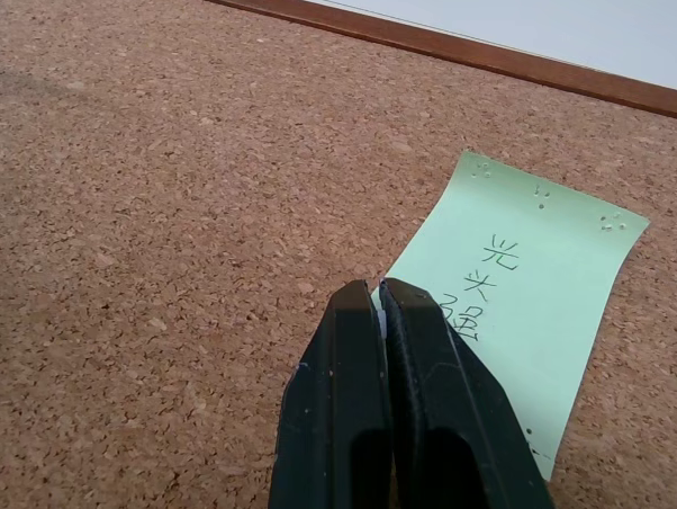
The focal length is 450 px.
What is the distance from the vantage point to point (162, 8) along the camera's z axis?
0.196m

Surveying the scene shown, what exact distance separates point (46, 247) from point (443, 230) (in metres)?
0.106

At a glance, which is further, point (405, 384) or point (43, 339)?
point (43, 339)

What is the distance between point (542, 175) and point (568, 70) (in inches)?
2.64

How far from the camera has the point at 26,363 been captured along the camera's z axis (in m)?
0.094

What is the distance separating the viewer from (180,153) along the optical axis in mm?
138

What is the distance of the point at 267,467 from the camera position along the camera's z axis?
0.281 feet

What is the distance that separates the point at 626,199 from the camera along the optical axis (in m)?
0.139

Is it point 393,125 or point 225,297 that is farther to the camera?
point 393,125

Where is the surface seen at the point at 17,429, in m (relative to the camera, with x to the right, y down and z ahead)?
(-0.064, 0.035, 0.086)

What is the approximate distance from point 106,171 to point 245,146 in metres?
0.043

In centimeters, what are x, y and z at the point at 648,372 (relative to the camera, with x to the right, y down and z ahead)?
(7.2, 2.7, 10.4)

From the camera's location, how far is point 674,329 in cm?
11.1

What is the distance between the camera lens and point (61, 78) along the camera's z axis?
0.159 metres

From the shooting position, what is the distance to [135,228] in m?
0.118

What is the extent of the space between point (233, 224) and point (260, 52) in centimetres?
9.2

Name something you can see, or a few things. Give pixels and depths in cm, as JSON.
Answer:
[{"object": "green note", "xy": [538, 283], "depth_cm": 11.5}]

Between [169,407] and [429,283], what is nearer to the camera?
[169,407]
